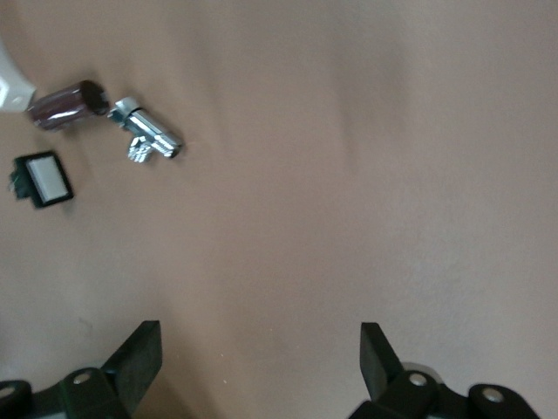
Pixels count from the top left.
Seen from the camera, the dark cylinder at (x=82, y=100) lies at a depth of 27.3 centimeters.
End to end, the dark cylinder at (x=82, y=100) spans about 6.6 centimeters.
